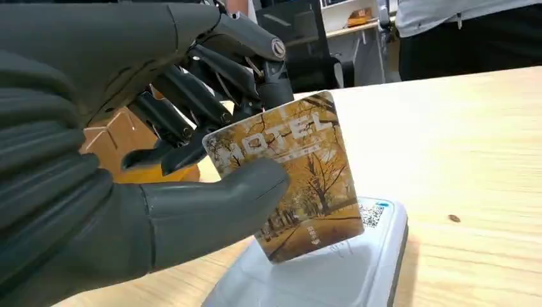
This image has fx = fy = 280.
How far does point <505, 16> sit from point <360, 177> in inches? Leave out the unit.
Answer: 22.2
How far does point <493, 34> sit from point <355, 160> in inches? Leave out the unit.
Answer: 20.9
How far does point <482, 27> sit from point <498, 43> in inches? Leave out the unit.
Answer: 1.8
